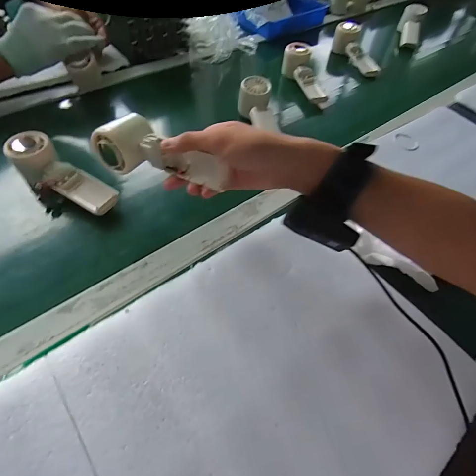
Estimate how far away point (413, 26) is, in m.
0.791
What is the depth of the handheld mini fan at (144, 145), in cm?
34.1
